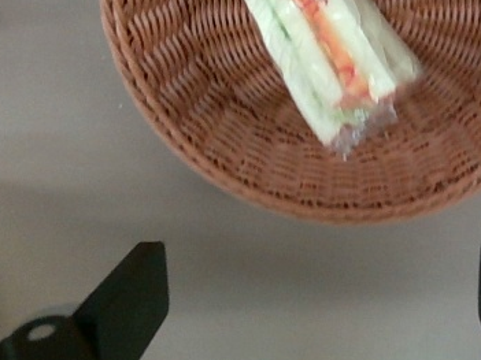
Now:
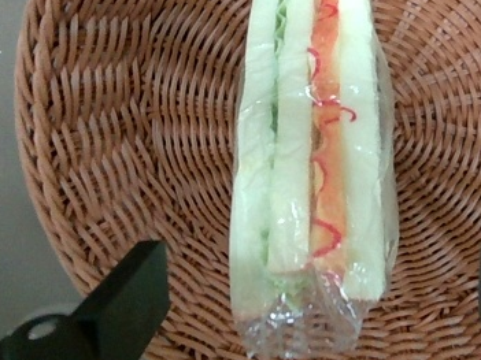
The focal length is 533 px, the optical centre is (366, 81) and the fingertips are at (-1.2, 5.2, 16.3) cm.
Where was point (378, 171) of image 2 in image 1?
[357, 21]
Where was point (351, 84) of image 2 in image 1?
out of view
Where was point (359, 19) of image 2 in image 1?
out of view
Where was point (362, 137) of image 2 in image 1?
[336, 8]
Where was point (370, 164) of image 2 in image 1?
[349, 20]
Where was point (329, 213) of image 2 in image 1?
[341, 61]
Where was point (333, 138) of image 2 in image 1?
[321, 20]
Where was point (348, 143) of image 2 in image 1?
[330, 16]
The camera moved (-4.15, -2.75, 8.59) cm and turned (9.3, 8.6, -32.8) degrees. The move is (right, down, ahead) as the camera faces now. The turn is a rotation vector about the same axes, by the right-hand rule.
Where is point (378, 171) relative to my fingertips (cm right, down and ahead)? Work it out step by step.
In image 1: (357, 21)
Lens distortion: small
Without the rotation = (357, 21) rotated by (-9.3, -8.6, 32.8) degrees = (291, 85)
Disparity in x = 291 - 378 = -87 px
Pixels from centre = 291 - 366 = -75 px
Depth = (focal length * move right - pixels from centre * move ahead) / disparity = (533 * (-4.15) - (-75) * 8.59) / (-87) = (-2211.95 - (-644.25)) / (-87) = -1567.7 / (-87) = 18.0 cm
Right of the camera = (x - centre x) * depth / focal length = (378 - 366) * 18.0 / 533 = 0.4 cm
Down from the camera = (y - centre y) * depth / focal length = (171 - 81) * 18.0 / 533 = 3.0 cm
From the fingertips = (right, down, depth) - fingertips = (0.4, 3.0, 18.0) - (-1.2, 5.2, 16.3) = (1.6, -2.2, 1.7) cm
Is that point where the fingertips would close? no
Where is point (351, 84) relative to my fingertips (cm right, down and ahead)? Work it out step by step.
In image 1: out of view, so can't triangulate
Estimated depth ~ 18.9 cm
Right of the camera = (x - centre x) * depth / focal length = (351 - 366) * 18.9 / 533 = -0.5 cm
Down from the camera = (y - centre y) * depth / focal length = (84 - 81) * 18.9 / 533 = 0.1 cm
From the fingertips = (right, down, depth) - fingertips = (-0.5, 0.1, 18.9) - (-1.2, 5.2, 16.3) = (0.7, -5.1, 2.6) cm
Is that point where the fingertips would close? no
